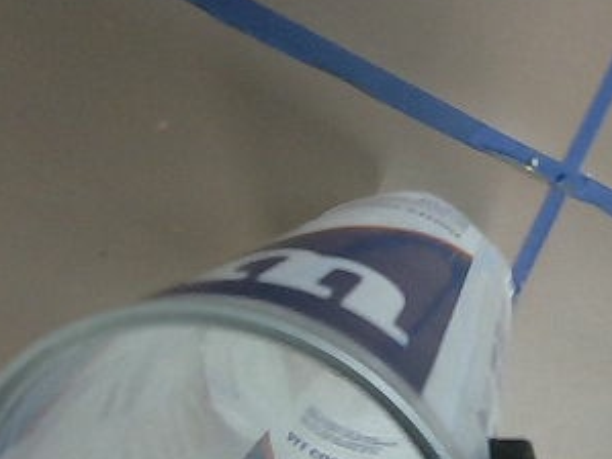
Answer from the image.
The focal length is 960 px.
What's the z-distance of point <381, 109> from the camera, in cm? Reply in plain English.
Roughly 32.3 cm.

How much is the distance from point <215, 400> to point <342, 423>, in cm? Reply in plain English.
Roughly 3.5 cm in a straight line.

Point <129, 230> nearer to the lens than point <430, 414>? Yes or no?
No

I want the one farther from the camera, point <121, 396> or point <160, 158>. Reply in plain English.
The more distant is point <160, 158>.

